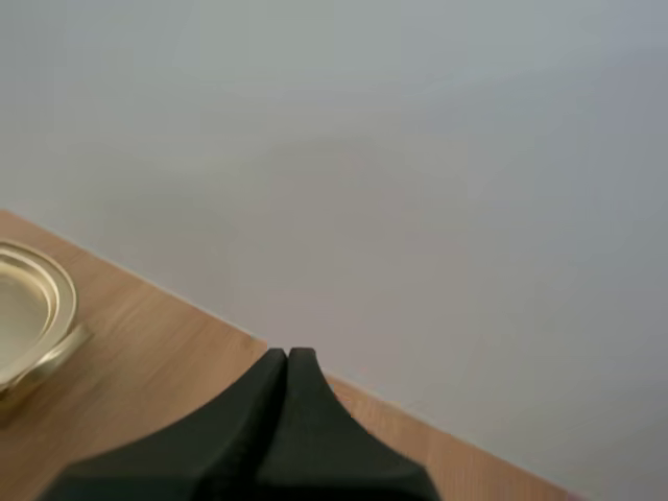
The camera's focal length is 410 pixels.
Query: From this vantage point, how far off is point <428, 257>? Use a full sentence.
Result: The camera's distance to point <428, 257> comes out to 34.3 cm.
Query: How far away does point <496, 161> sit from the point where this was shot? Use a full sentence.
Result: The range from the camera to point <496, 161> is 29.6 cm.
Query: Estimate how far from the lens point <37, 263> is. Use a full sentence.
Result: The camera sees point <37, 263> at a depth of 31.7 cm.
